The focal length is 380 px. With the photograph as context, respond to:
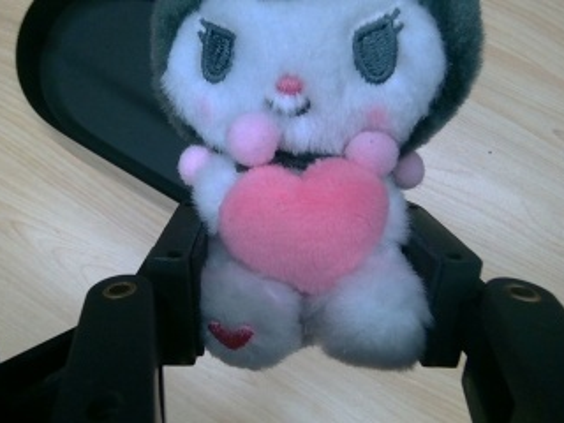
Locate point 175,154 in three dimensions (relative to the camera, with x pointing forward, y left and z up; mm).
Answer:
(317, 89, 48)

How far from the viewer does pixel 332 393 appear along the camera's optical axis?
0.983 ft

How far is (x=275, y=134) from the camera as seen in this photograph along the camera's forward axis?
2.42 inches

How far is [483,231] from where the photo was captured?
30.6cm

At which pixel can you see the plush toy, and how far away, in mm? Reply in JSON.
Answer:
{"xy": [307, 185], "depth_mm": 58}

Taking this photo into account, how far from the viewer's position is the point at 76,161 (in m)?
0.321

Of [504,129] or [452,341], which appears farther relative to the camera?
[504,129]

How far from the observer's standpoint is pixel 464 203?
308mm

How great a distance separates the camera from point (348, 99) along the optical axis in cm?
6.1

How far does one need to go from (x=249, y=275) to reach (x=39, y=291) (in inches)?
12.87

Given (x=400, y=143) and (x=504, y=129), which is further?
(x=504, y=129)

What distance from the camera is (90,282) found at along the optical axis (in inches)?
12.32

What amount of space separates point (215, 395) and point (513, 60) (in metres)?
0.361

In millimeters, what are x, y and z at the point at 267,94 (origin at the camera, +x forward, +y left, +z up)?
(62, 2, 19)

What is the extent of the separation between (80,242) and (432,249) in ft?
1.026

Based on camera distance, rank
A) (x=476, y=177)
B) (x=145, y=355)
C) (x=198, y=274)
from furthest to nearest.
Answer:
(x=476, y=177), (x=198, y=274), (x=145, y=355)

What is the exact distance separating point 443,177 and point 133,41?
0.284 meters

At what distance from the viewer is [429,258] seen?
0.248 ft
